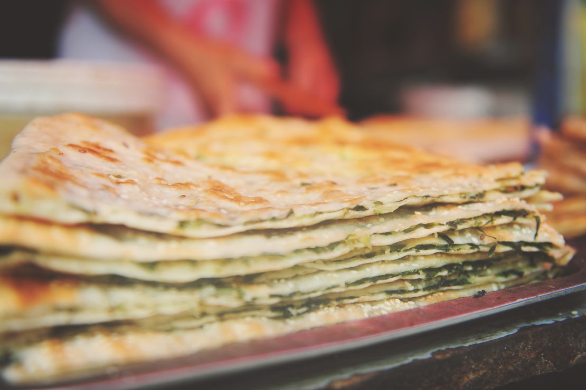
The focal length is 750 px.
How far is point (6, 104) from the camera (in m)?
0.750
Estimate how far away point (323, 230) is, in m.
0.572
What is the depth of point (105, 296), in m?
0.545
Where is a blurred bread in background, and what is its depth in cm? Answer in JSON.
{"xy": [457, 136], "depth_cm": 106.9}
